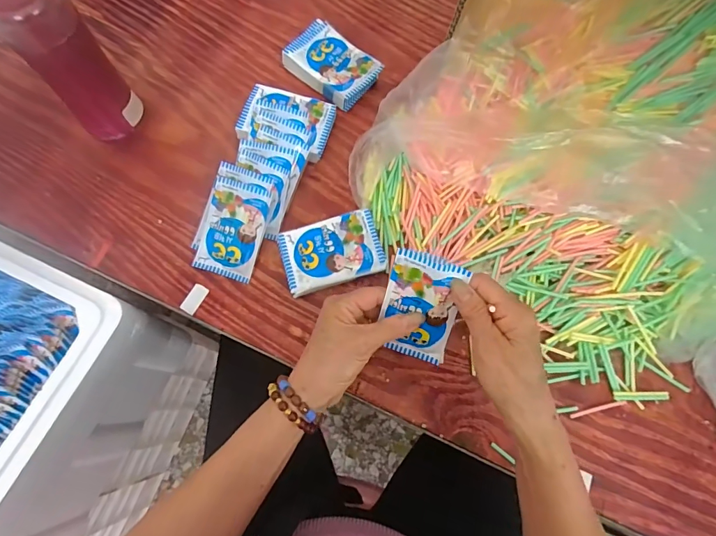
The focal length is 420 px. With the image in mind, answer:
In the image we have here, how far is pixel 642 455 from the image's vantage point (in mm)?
428

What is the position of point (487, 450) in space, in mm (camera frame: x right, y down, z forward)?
(130, 184, 422)

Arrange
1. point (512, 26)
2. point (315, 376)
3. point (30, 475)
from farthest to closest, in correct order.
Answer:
1. point (512, 26)
2. point (30, 475)
3. point (315, 376)

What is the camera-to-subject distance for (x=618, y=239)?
46.5cm

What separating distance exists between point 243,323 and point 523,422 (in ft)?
0.945

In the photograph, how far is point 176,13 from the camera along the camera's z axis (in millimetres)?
566

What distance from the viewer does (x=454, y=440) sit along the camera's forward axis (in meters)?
0.422

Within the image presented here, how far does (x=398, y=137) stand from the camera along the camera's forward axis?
17.34 inches

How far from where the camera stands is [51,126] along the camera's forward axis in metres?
0.512

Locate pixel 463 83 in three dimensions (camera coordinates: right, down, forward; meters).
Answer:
(0.112, -0.196, 0.444)

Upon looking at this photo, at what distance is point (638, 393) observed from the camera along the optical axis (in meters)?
0.442

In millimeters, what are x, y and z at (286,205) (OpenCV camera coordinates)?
(-82, -72, 481)

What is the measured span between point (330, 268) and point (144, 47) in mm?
395

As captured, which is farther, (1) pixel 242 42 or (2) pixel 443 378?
(1) pixel 242 42

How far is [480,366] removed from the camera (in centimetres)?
32.4

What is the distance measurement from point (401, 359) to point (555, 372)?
16.6 centimetres

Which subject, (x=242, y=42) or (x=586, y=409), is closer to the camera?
(x=586, y=409)

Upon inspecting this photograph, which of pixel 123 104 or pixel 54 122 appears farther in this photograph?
pixel 54 122

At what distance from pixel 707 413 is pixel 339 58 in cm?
57.6

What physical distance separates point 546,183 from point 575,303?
0.134 m

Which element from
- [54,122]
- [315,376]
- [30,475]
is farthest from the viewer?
[54,122]

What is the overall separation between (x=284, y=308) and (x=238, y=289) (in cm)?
5.5

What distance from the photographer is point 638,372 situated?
0.453m
